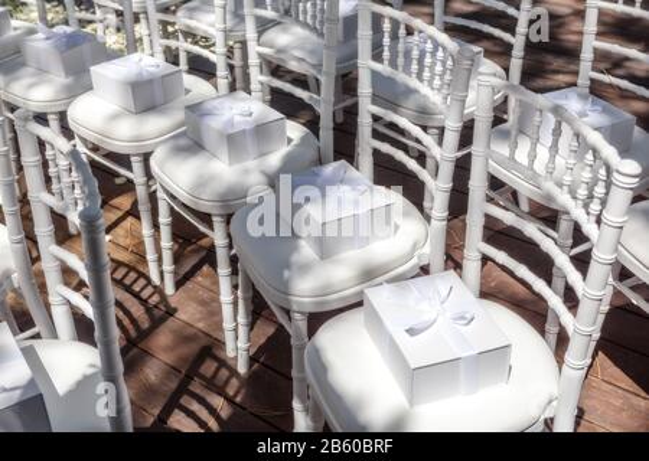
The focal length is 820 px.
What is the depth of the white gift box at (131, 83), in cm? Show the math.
Edge pixels: (96, 94), (180, 69)
Actual size ≈ 24.6 cm
Size in pixels = sqrt((180 - 96)^2 + (94 - 69)^2) = 88 px
Depth = focal length * actual size / size in pixels = 820 * 24.6 / 88 = 229.2 cm
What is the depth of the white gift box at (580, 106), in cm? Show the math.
Edge pixels: (519, 123), (635, 119)
Actual size ≈ 28.5 cm
Size in pixels = sqrt((635 - 519)^2 + (123 - 119)^2) = 116 px
Depth = focal length * actual size / size in pixels = 820 * 28.5 / 116 = 201.5 cm
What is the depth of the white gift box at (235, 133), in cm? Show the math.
Edge pixels: (185, 128), (286, 128)
Actual size ≈ 24.6 cm
Size in pixels = 286 - 185 = 101 px
Depth = focal length * actual size / size in pixels = 820 * 24.6 / 101 = 199.7 cm
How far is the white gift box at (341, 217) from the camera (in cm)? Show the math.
Edge pixels: (290, 209), (402, 209)
Actual size ≈ 23.4 cm
Size in pixels = 402 - 290 = 112 px
Depth = focal length * actual size / size in pixels = 820 * 23.4 / 112 = 171.3 cm
